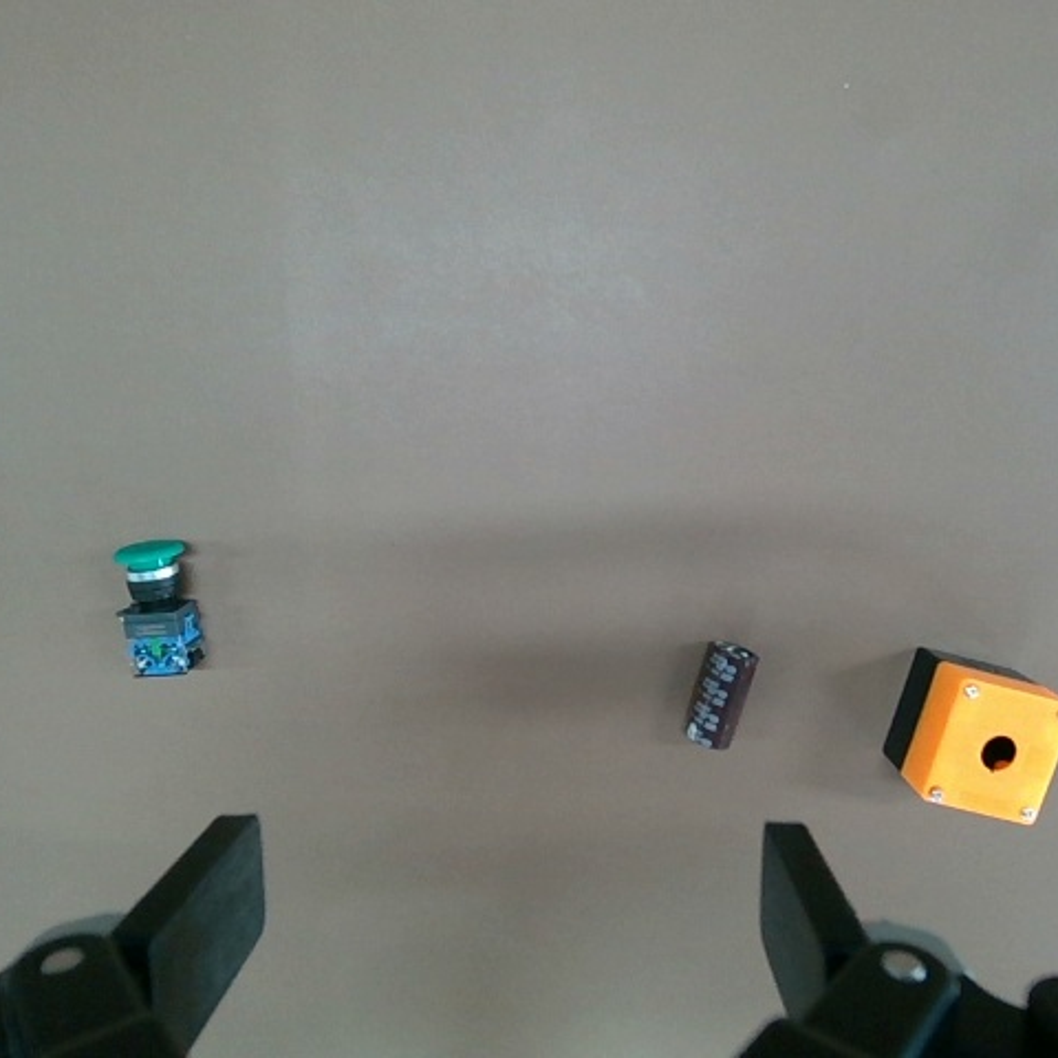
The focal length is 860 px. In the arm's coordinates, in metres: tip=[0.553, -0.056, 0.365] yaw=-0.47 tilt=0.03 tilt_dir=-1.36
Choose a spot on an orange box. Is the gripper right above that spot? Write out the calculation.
Orange box: at (979, 732)
Where the gripper would land: (542, 546)
Gap right in the picture ≈ 0.252 m
Gap up in the picture ≈ -0.103 m
Picture right, in the arm's axes = (cos(yaw), sin(yaw)) = (cos(-0.47), sin(-0.47)) = (0.892, -0.453)
Picture up, in the arm's axes = (-sin(yaw), cos(yaw)) = (0.453, 0.892)
Move = gap right × picture right + gap up × picture up = 0.252 × (0.892, -0.453) + (-0.103) × (0.453, 0.892) = (0.178, -0.206) m
Target = tip + move = (0.553, -0.056) + (0.178, -0.206) = (0.731, -0.262) m
Distance to move = √(0.178² + (-0.206)²) = 0.272 m
Lined up (within 0.02 m)? 0.272 ≥ 0.02, so no
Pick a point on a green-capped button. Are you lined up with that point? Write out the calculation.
Green-capped button: at (142, 556)
Where the gripper would land: (542, 546)
Gap right in the picture ≈ -0.231 m
Gap up in the picture ≈ 0.002 m
Picture right, in the arm's axes = (cos(yaw), sin(yaw)) = (cos(-0.47), sin(-0.47)) = (0.892, -0.453)
Picture up, in the arm's axes = (-sin(yaw), cos(yaw)) = (0.453, 0.892)
Move = gap right × picture right + gap up × picture up = -0.231 × (0.892, -0.453) + 0.002 × (0.453, 0.892) = (-0.205, 0.106) m
Target = tip + move = (0.553, -0.056) + (-0.205, 0.106) = (0.348, 0.050) m
Distance to move = √((-0.205)² + 0.106²) = 0.231 m
Lined up (within 0.02 m)? 0.231 ≥ 0.02, so no
